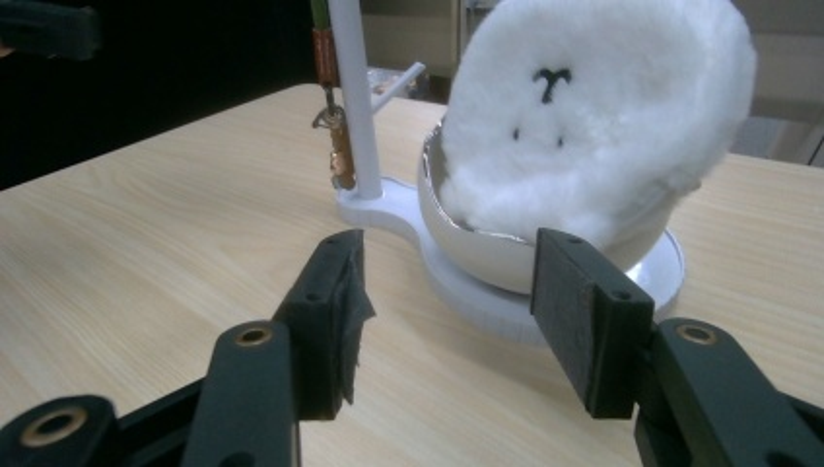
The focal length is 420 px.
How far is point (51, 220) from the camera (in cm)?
36.1
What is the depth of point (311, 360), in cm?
7.3
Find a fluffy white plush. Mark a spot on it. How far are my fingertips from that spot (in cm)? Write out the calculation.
Where the fingertips would meet: pixel (444, 258), depth ≈ 11.2 cm
Fluffy white plush: pixel (580, 156), depth ≈ 17.9 cm
Forward = object depth − fingertip depth = 17.9 − 11.2 = 6.7 cm
Right of the fingertips ≈ 6.3 cm
Down from the fingertips ≈ -3.9 cm
Straight-line distance = √(forward² + right² + down²) = √(6.7² + 6.3² + (-3.9)²) = 10.0 cm
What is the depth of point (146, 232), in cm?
33.9
